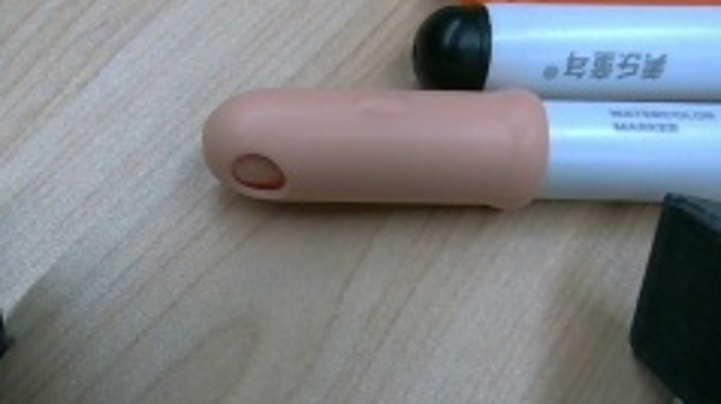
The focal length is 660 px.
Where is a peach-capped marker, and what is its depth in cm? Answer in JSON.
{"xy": [502, 149], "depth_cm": 8.9}
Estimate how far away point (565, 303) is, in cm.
9.7
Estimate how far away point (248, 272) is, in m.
0.098
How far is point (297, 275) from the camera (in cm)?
9.8
